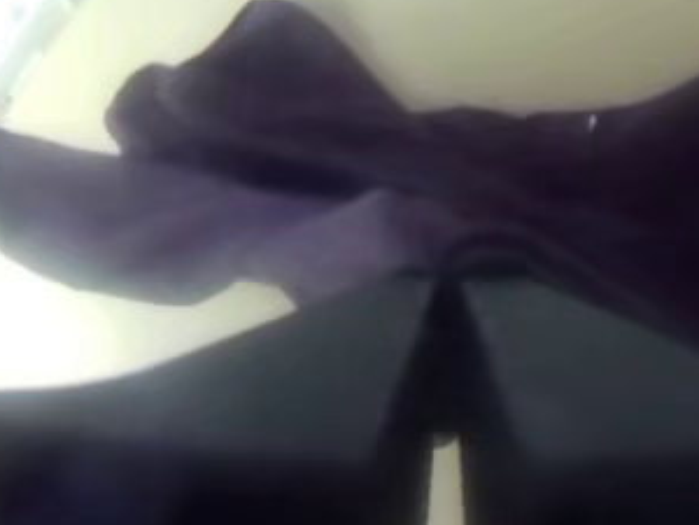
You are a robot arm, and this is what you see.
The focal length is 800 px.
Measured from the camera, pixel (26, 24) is 82 cm away.
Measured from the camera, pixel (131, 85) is 62 cm away.
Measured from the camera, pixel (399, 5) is 55 cm away.
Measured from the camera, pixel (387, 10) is 56 cm away.
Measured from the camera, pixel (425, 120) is 48 cm away.
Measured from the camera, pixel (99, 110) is 70 cm away.
